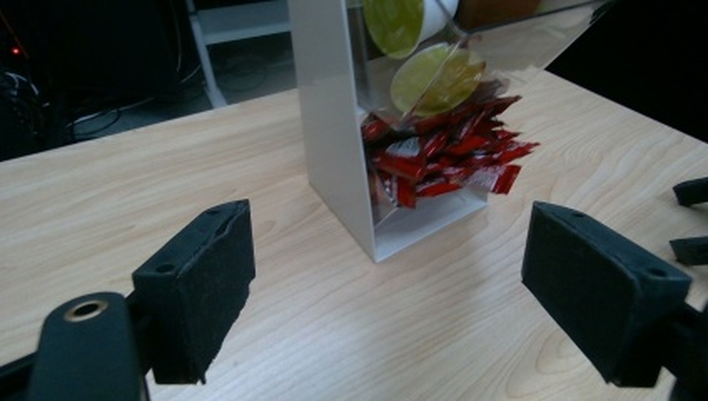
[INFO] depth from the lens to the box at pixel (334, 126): 277 mm
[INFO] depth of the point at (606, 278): 68 mm
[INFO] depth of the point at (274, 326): 270 mm
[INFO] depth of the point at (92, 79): 1558 mm
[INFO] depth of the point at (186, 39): 1696 mm
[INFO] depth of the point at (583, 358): 254 mm
